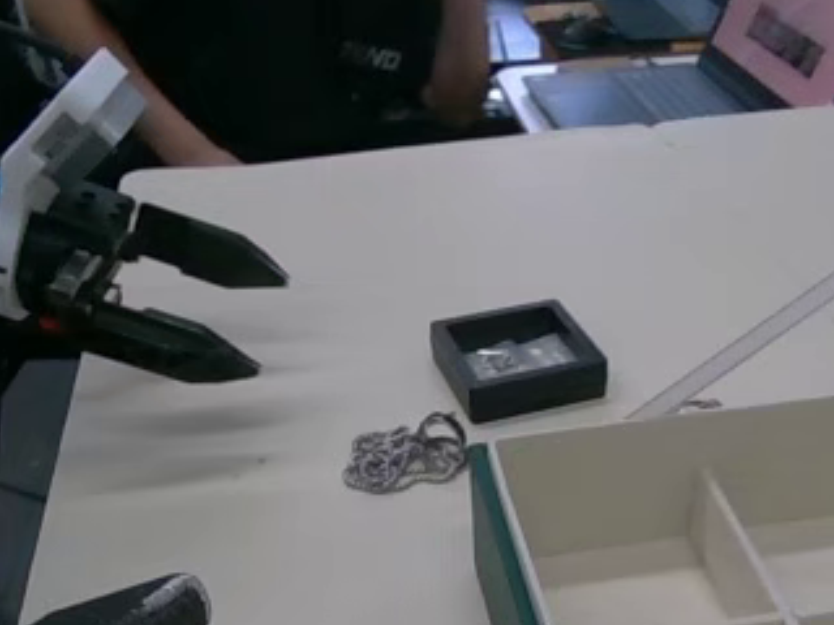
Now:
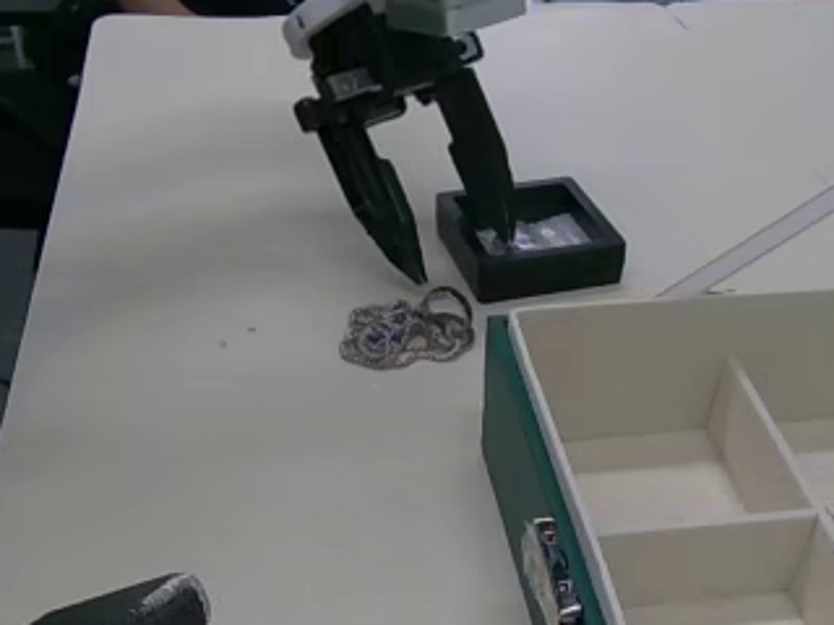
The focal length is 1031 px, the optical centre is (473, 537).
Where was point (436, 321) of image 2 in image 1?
[433, 445]
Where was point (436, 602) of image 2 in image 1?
out of view
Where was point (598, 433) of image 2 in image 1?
[581, 546]
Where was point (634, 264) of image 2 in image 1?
[618, 378]
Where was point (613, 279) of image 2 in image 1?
[598, 394]
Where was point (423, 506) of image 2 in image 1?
[419, 623]
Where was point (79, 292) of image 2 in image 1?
[104, 434]
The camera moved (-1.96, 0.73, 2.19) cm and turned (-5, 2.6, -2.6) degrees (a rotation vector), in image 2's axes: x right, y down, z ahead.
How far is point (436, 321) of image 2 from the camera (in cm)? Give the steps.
In image 1: (433, 445)
Lens distortion: small
Without the rotation = (433, 445) rotated by (5, -2.6, 2.6) degrees = (392, 350)
Parallax in x = 392 - 436 = -44 px
Pixels from centre = 392 - 473 = -81 px
Depth = (focal length * move right - pixels from centre * move ahead) / parallax = (1031 * (-1.96) - (-81) * 2.19) / (-44) = (-2020.76 - (-177.39)) / (-44) = -1843.37 / (-44) = 41.9 cm
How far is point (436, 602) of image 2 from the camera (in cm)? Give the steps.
In image 1: out of view, so can't triangulate
Depth ≈ 31.3 cm
